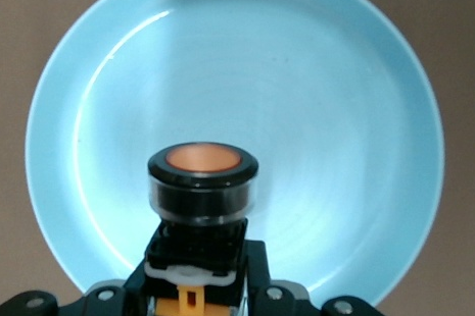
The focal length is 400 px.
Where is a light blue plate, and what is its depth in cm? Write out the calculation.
Position in the image: (251, 52)
Edge pixels: (30, 114), (442, 139)
Apparent span = √((442 − 30)² + (139 − 114)²) = 413 px
Actual span ≈ 18.1 cm
Depth = focal length × actual span / apparent span = 400 × 18.1 / 413 = 17.5 cm
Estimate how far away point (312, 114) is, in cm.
18.5
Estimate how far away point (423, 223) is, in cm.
17.7
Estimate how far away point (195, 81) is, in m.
0.184
